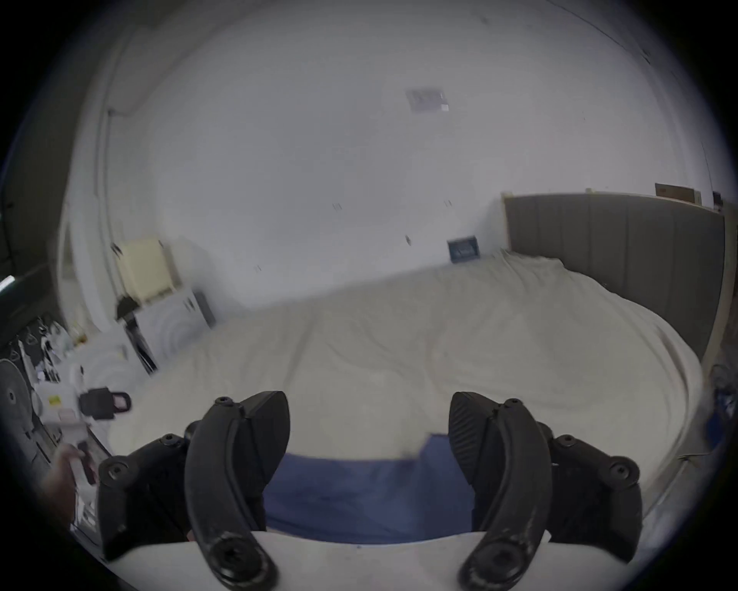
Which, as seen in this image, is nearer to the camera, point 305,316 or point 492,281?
point 492,281

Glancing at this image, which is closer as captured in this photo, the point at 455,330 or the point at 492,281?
the point at 455,330

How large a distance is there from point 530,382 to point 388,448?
0.287 m

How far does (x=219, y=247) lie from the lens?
1.314 metres

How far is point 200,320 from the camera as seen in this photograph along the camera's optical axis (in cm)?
132.4

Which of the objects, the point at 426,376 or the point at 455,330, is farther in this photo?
the point at 455,330

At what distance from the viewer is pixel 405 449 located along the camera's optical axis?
0.964ft

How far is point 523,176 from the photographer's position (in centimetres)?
98.0

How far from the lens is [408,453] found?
287mm

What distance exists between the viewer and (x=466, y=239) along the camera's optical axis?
116.1 cm

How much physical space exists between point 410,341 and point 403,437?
0.284 metres

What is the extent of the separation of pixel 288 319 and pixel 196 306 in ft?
3.208

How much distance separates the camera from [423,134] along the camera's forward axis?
3.208 feet

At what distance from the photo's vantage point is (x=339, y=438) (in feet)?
1.139

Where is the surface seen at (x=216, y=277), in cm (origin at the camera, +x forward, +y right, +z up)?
(140.1, -115.3, 13.9)

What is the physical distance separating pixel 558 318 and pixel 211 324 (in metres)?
2.094

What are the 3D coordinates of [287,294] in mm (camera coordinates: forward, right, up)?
(1383, -539, 12)

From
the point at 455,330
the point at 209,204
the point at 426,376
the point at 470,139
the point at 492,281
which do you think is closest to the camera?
the point at 426,376

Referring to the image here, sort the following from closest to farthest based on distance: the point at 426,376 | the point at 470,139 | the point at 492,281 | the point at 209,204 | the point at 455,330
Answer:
the point at 426,376, the point at 455,330, the point at 492,281, the point at 470,139, the point at 209,204

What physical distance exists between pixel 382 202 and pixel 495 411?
1.209 meters

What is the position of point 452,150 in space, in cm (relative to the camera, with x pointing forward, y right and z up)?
(99.3, 46.8, 81.6)

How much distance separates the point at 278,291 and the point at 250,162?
2.898ft

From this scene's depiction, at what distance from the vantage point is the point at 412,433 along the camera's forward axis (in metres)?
0.320
